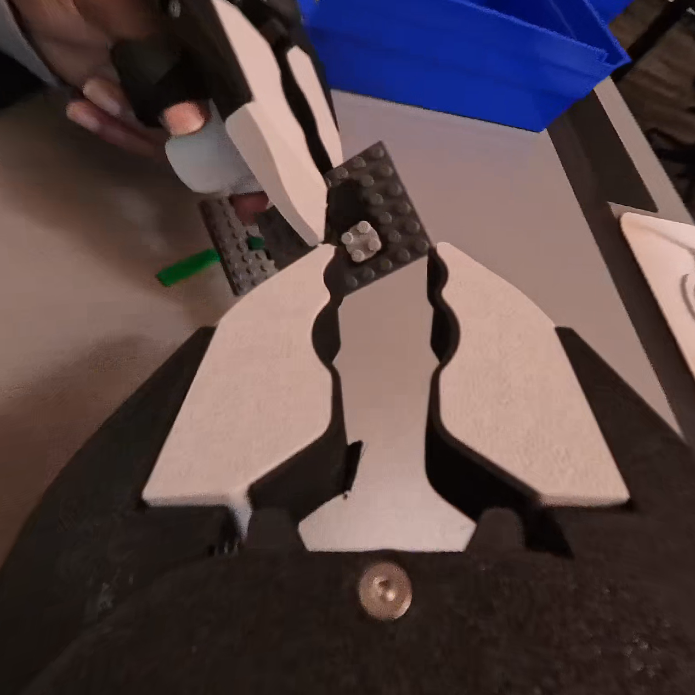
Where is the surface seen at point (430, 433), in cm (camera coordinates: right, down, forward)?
(1.5, 1.3, 7.7)

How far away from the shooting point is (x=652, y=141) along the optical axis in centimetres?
211.0

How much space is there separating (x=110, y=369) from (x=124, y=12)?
0.145 meters

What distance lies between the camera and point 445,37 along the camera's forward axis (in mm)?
293

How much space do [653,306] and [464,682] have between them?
1.424ft

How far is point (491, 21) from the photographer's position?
28.1 centimetres

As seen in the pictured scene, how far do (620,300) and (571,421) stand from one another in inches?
14.14

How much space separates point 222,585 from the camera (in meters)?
0.056

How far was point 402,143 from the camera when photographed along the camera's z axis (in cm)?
34.2

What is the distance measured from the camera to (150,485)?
7.1cm

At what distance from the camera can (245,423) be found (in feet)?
0.256

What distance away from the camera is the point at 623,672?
47 millimetres

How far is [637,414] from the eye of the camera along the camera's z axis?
0.073 meters

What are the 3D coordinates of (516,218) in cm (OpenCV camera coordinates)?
(14.9, -11.4, 35.7)

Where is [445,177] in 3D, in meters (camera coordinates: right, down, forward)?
(0.084, -0.144, 0.344)

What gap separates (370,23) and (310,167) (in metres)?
0.199
